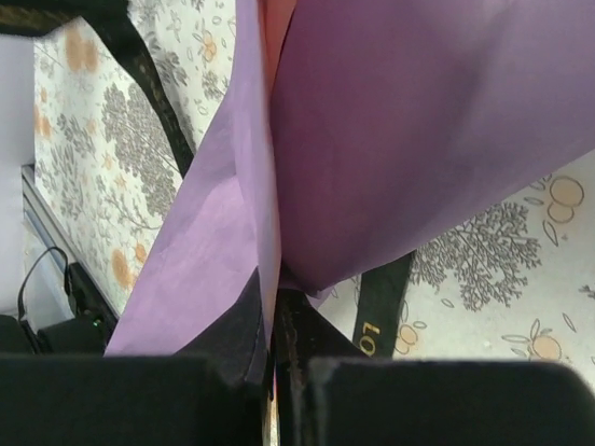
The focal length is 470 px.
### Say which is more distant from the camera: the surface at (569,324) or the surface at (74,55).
The surface at (74,55)

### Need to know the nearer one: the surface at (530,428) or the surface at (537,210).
The surface at (530,428)

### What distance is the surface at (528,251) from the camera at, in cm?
17.7cm

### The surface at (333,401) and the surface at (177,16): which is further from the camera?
The surface at (177,16)

